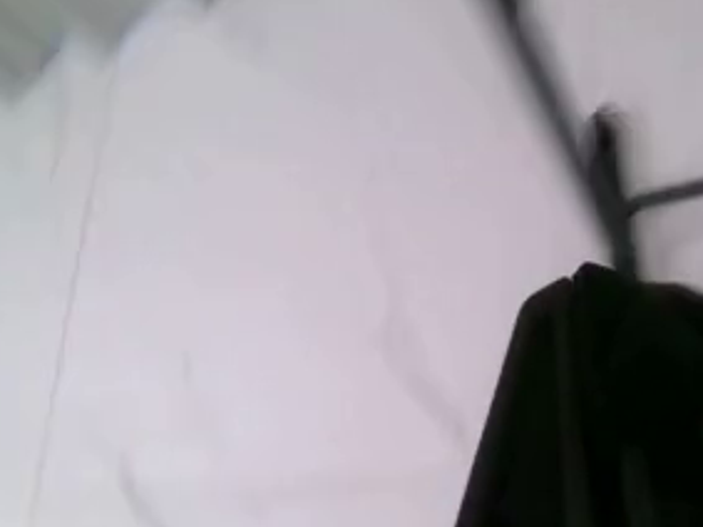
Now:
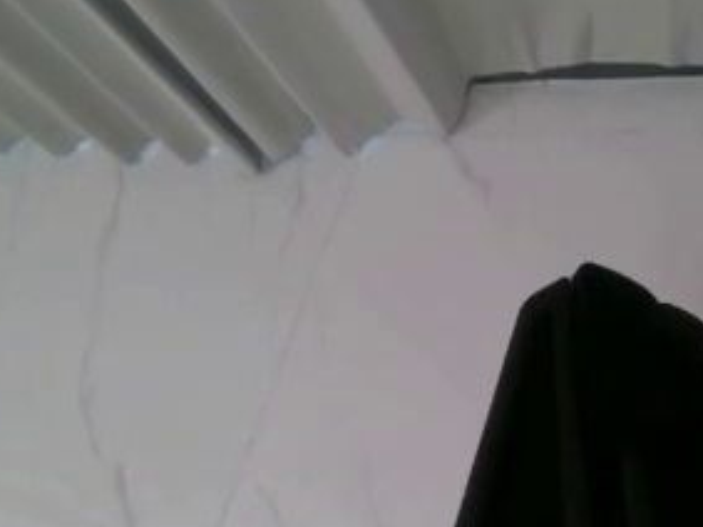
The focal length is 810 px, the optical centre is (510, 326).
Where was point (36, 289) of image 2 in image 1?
out of view
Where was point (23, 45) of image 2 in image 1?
out of view
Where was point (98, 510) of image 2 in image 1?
out of view
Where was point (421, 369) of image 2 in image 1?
[224, 252]
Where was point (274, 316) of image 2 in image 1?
[59, 242]
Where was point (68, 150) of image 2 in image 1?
out of view
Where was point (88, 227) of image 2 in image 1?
out of view
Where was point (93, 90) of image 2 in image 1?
out of view
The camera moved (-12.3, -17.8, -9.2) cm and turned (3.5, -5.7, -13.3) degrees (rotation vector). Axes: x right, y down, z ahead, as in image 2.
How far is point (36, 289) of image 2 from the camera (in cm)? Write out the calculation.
Same point in image 1: out of view, so can't triangulate
Depth by eye ≈ 161.5 cm
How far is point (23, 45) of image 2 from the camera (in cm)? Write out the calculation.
Same point in image 1: out of view, so can't triangulate
Depth by eye ≈ 143.1 cm
